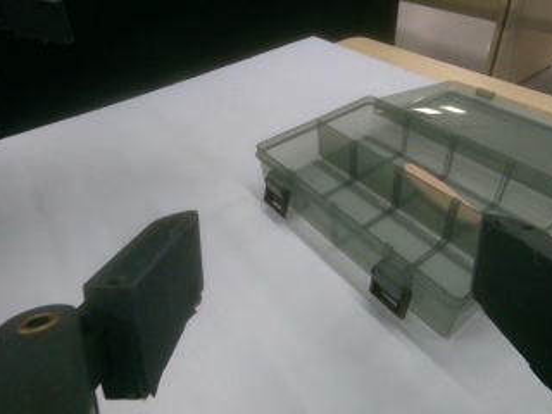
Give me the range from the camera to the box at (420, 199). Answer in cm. 26.2 cm.
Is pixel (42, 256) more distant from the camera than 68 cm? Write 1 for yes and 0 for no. 0
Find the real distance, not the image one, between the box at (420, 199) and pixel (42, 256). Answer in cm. 29.1 cm.
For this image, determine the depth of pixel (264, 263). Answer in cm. 26.8 cm.
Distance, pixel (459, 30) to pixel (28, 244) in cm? 276.3 cm.
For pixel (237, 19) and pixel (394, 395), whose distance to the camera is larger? Pixel (237, 19).
